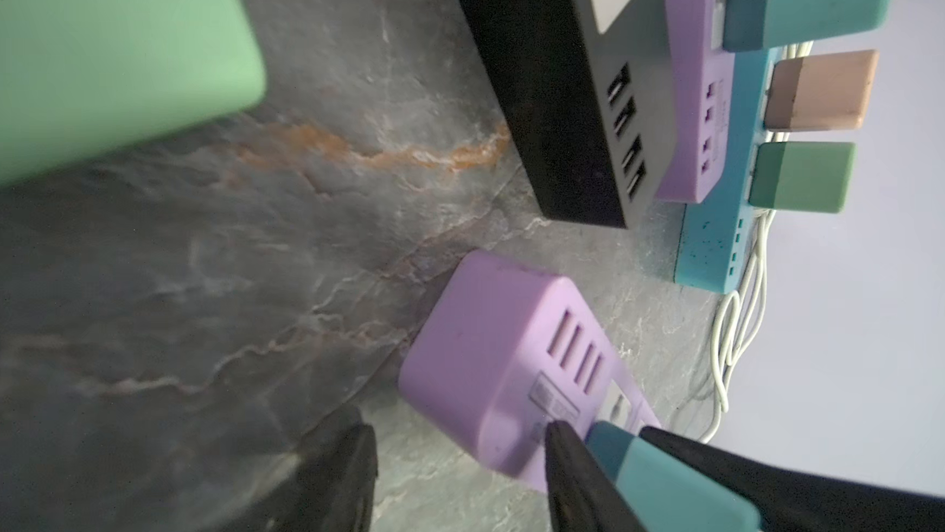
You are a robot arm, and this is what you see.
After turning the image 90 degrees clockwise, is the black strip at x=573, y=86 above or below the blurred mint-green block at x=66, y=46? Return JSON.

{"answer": "below"}

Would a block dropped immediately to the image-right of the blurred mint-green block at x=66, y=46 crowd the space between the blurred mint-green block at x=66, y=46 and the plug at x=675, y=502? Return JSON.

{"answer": "yes"}

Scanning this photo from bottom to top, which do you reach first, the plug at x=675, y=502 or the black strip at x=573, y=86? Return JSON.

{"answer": "the plug"}

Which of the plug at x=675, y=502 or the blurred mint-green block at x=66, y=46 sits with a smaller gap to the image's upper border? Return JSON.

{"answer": "the blurred mint-green block"}

